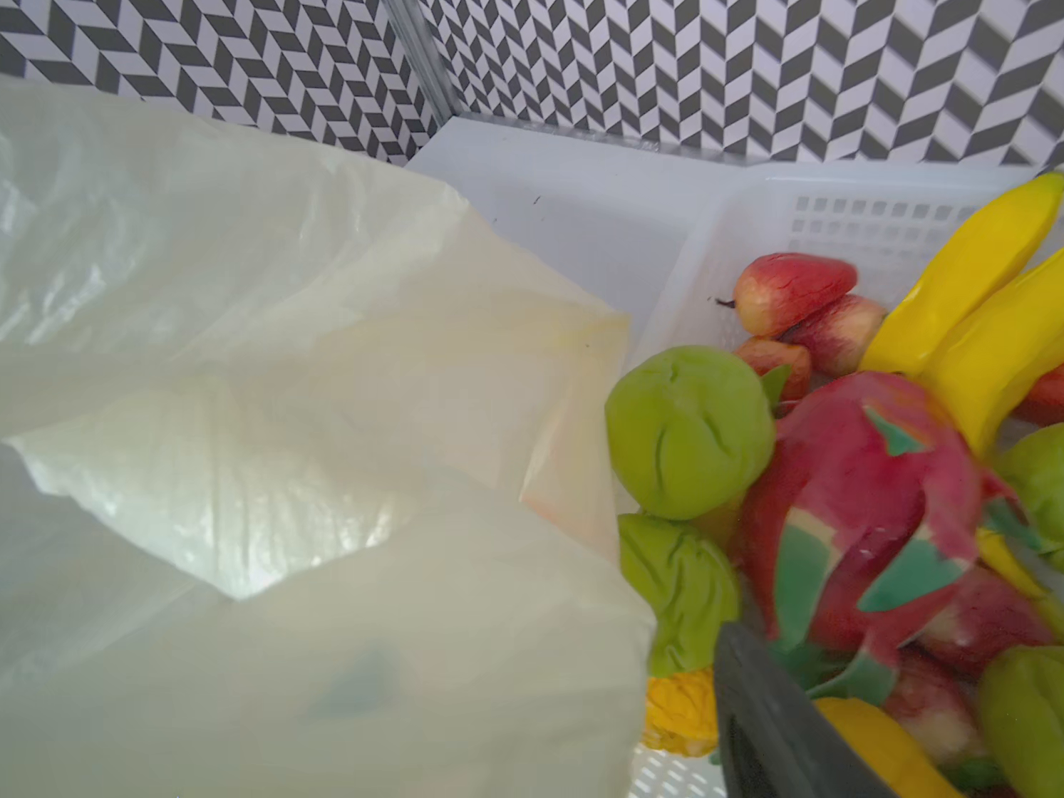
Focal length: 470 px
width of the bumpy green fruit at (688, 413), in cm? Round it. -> Just about 7 centimetres.
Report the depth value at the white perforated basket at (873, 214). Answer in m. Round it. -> Looks like 0.29 metres.
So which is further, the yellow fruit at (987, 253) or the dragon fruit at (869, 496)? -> The more distant is the yellow fruit.
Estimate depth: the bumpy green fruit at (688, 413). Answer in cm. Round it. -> 20 centimetres, roughly.
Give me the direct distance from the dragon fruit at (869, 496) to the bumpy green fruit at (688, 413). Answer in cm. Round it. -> It comes to 7 centimetres.
